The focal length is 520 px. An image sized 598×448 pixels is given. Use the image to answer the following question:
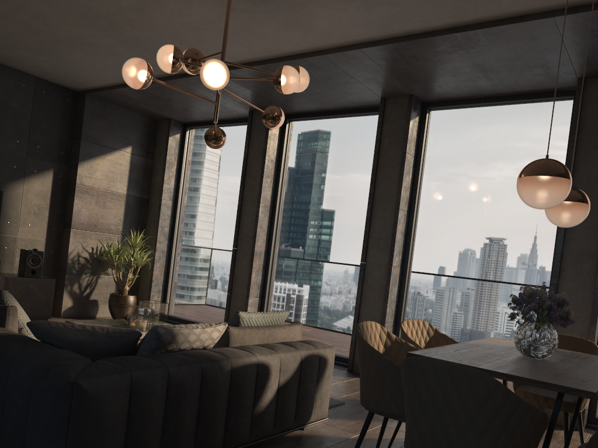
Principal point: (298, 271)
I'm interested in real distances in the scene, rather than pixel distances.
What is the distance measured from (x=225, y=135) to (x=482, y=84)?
2489 mm

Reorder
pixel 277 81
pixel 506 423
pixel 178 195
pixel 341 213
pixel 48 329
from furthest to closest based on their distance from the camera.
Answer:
pixel 178 195, pixel 341 213, pixel 277 81, pixel 48 329, pixel 506 423

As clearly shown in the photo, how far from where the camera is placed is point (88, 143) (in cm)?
695

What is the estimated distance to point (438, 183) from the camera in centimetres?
548

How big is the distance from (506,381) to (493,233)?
2222 millimetres

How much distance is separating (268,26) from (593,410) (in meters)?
4.33

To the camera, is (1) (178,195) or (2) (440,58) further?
(1) (178,195)

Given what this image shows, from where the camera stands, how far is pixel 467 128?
17.5 ft

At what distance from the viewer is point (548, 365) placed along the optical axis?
2521mm

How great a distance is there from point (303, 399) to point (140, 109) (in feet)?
18.4

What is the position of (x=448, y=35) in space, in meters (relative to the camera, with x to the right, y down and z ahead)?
(1.16, -1.83, 3.99)

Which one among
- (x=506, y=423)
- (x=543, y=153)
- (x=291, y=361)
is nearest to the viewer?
(x=506, y=423)

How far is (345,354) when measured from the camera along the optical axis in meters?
6.02

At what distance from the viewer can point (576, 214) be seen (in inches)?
115

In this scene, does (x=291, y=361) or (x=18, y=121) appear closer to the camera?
(x=291, y=361)

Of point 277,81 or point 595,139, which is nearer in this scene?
point 277,81

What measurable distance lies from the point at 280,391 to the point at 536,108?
12.5ft

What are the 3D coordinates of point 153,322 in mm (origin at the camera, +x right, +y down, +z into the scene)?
(-1368, 487, 4862)

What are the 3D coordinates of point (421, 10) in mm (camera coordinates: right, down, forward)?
(893, -1903, 3765)

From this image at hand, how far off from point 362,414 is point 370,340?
1.32m

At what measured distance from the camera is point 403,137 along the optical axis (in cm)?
545

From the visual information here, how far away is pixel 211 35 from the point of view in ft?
15.2

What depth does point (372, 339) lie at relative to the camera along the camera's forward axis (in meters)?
2.96
